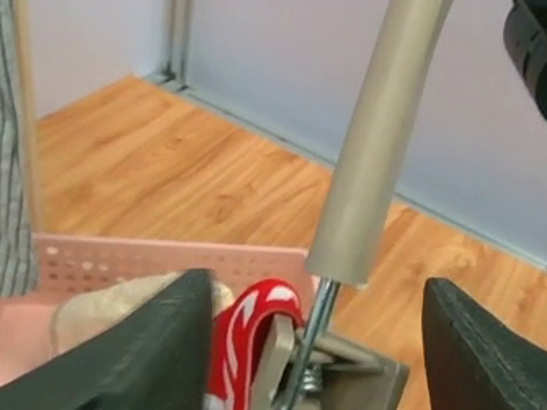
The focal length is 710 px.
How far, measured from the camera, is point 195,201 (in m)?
0.822

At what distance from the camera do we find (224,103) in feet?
3.542

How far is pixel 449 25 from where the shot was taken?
834 mm

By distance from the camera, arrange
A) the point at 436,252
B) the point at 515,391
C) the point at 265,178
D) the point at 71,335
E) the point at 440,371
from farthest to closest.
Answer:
the point at 265,178 → the point at 436,252 → the point at 71,335 → the point at 440,371 → the point at 515,391

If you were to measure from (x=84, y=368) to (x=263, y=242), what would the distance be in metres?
0.690

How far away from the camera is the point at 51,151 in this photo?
855 millimetres

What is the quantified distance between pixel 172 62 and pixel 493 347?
1022mm

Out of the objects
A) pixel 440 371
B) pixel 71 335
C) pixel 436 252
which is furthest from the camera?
pixel 436 252

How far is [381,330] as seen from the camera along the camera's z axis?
0.707 meters

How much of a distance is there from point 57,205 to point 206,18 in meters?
0.389

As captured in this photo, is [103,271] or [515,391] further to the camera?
[103,271]

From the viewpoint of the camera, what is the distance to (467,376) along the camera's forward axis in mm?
93

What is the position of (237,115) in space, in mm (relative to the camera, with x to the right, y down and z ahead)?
(-52, -132, 1046)

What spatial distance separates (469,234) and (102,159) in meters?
0.469

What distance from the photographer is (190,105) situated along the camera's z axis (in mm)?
985

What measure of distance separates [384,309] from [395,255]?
0.295ft

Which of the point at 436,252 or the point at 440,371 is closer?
the point at 440,371

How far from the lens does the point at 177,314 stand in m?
0.118

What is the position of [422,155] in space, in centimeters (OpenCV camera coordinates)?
(20.1, -6.6, 94.1)

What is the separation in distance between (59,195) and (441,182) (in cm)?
48.7

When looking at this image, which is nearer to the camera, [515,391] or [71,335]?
[515,391]

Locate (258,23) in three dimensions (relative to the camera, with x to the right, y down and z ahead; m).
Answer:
(-0.019, -0.252, 0.982)

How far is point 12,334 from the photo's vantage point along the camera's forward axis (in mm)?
634
